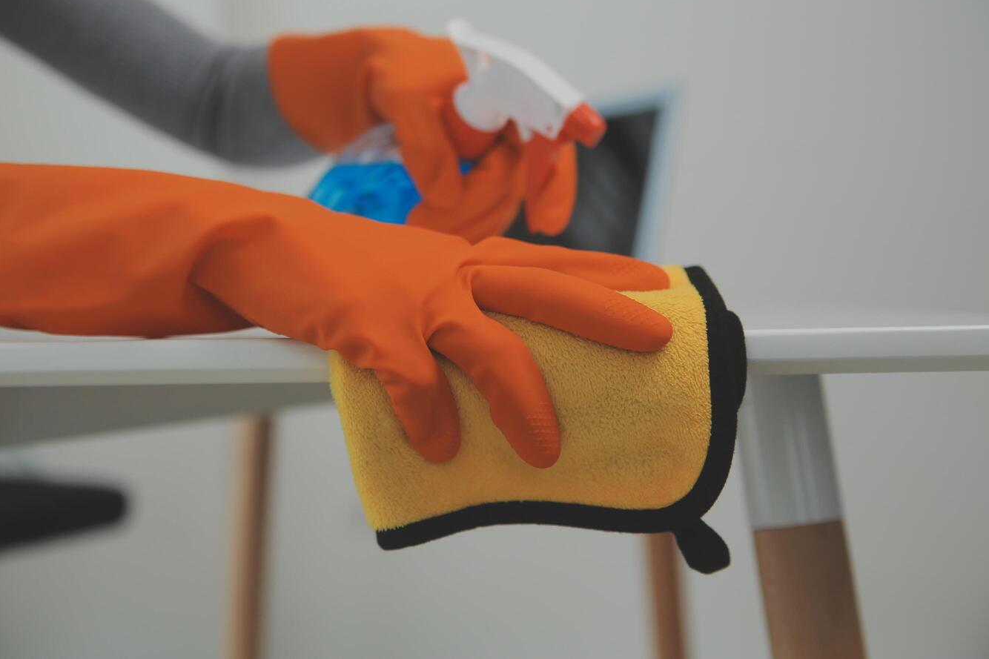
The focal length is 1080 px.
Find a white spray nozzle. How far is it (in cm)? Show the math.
Pixel: (509, 86)
Endpoints: (446, 30), (563, 123)
Size in pixels = sqrt((563 - 446)**2 + (123 - 30)**2) = 149 px
Physical size ~ 8.4 cm
Depth = focal length * physical size / size in pixels = 1080 * 8.4 / 149 = 60.9 cm
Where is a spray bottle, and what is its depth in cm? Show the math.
Pixel: (469, 129)
Endpoints: (312, 199), (567, 83)
Size in pixels = sqrt((567 - 312)**2 + (199 - 83)**2) = 280 px
Physical size ~ 16.1 cm
Depth = focal length * physical size / size in pixels = 1080 * 16.1 / 280 = 62.1 cm
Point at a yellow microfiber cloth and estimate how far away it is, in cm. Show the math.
Pixel: (604, 437)
Endpoints: (356, 482), (741, 394)
Size in pixels = sqrt((741 - 356)**2 + (482 - 394)**2) = 395 px
Physical size ~ 15.8 cm
Depth = focal length * physical size / size in pixels = 1080 * 15.8 / 395 = 43.2 cm
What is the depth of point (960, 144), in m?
0.956
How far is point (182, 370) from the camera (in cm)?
44.2
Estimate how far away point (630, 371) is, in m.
0.425
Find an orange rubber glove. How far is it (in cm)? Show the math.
Pixel: (414, 111)
Endpoints: (282, 37), (565, 227)
Size in pixels = sqrt((565 - 282)**2 + (227 - 37)**2) = 341 px
Physical size ~ 20.9 cm
Depth = focal length * physical size / size in pixels = 1080 * 20.9 / 341 = 66.2 cm
